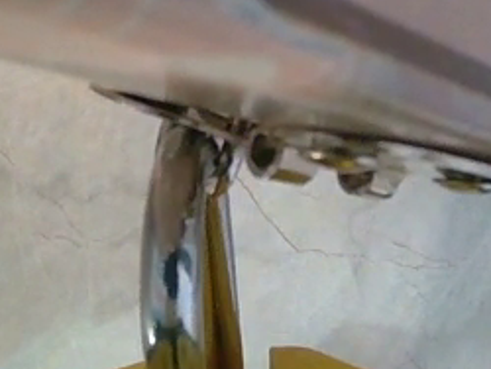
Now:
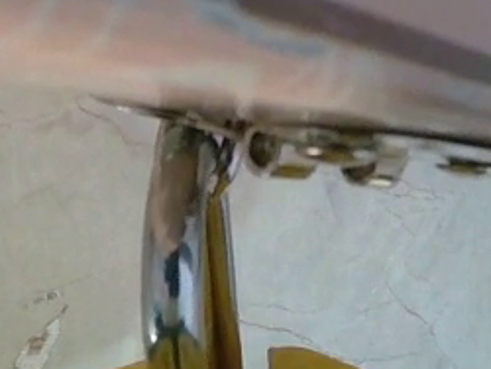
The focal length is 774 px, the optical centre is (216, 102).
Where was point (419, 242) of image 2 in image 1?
[430, 305]
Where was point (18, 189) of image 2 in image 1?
[89, 296]
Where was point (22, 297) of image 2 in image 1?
out of view
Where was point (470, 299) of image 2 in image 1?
[474, 352]
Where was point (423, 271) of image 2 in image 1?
[432, 331]
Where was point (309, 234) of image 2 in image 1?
[334, 308]
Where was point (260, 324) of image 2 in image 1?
out of view
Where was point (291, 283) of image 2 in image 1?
hidden
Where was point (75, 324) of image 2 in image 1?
out of view
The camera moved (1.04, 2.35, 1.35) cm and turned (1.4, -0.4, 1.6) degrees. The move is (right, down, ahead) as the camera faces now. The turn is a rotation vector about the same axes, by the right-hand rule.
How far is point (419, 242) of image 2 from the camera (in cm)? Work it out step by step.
Same point in image 1: (430, 305)
Lens distortion: small
With the camera's turn undone = (430, 305) rotated by (-1.4, 0.4, -1.6) degrees = (443, 320)
Shift in y = 320 - 242 = 78 px
Pixels from centre = 320 - 102 = 218 px
Depth = (focal length * move down - pixels from centre * move ahead) / shift = (774 * 2.35 - 218 * 1.35) / 78 = (1818.9 - 294.3) / 78 = 1524.6 / 78 = 19.5 cm
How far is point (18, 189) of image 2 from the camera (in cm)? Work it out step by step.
Same point in image 1: (89, 296)
Lens distortion: small
With the camera's turn undone = (89, 296) rotated by (-1.4, 0.4, -1.6) degrees = (99, 319)
Shift in y = 319 - 189 = 130 px
Pixels from centre = 319 - 102 = 217 px
Depth = (focal length * move down - pixels from centre * move ahead) / shift = (774 * 2.35 - 217 * 1.35) / 130 = (1818.9 - 292.95) / 130 = 1525.95 / 130 = 11.7 cm
